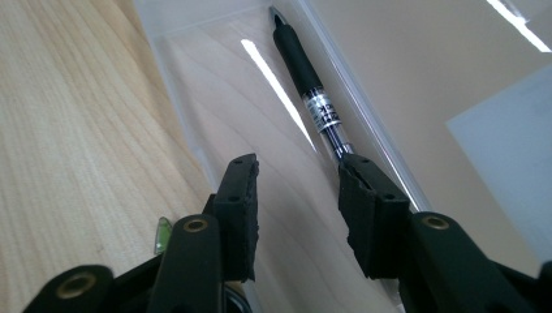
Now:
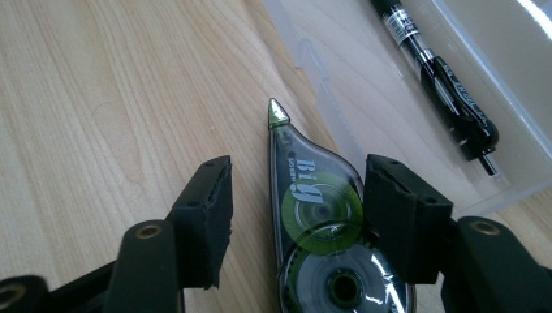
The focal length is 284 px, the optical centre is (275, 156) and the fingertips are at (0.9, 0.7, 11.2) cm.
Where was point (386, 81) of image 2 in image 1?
[303, 175]
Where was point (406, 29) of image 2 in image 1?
[324, 118]
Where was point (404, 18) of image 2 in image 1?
[322, 106]
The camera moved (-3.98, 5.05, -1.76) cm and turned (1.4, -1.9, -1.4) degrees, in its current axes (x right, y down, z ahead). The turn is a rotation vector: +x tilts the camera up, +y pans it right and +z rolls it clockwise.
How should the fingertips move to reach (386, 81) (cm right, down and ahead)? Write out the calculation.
Same point in image 1: (303, 175)
Lens distortion: small
Without the rotation = (303, 175) rotated by (-1.4, 1.9, 1.4) degrees = (312, 183)
Parallax in y = 183 - 81 = 102 px
Pixels from centre = 183 - 156 = 27 px
Depth = (focal length × move down - pixels from centre × move ahead) / parallax = (284 × 5.05 - 27 × (-1.76)) / 102 = (1434.2 - (-47.52)) / 102 = 1481.72 / 102 = 14.5 cm
Right of the camera = (x - centre x) × depth / focal length = (386 - 275) × 14.5 / 284 = 5.7 cm
Down from the camera = (y - centre y) × depth / focal length = (81 - 156) × 14.5 / 284 = -3.8 cm
From the fingertips = (right, down, depth) - fingertips = (5.7, -3.8, 14.5) - (0.9, 0.7, 11.2) = (4.8, -4.5, 3.3) cm
Between the fingers? no
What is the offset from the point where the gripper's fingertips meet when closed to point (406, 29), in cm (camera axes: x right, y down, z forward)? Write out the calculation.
Same point in image 1: (324, 118)
Lens distortion: small
Without the rotation = (324, 118) rotated by (-1.4, 1.9, 1.4) degrees = (334, 126)
Parallax in y = 126 - 29 = 97 px
Pixels from centre = 126 - 156 = -30 px
Depth = (focal length × move down - pixels from centre × move ahead) / parallax = (284 × 5.05 - (-30) × (-1.76)) / 97 = (1434.2 - 52.8) / 97 = 1381.4 / 97 = 14.2 cm
Right of the camera = (x - centre x) × depth / focal length = (406 - 275) × 14.2 / 284 = 6.5 cm
Down from the camera = (y - centre y) × depth / focal length = (29 - 156) × 14.2 / 284 = -6.3 cm
From the fingertips = (right, down, depth) - fingertips = (6.5, -6.3, 14.2) - (0.9, 0.7, 11.2) = (5.6, -7.0, 3.0) cm
Between the fingers? no
